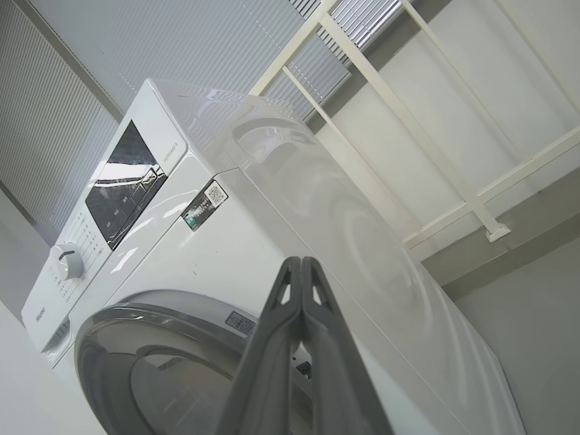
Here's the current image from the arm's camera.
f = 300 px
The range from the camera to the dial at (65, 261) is 16.0 inches.
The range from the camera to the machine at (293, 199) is 15.5 inches.
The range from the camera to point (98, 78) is 64.4 inches.
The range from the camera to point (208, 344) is 12.3 inches.
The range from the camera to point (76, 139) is 73.9 inches.
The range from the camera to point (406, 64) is 38.7 inches.
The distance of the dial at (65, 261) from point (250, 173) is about 11.5 inches.
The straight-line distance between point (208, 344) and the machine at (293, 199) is 7.8 inches.
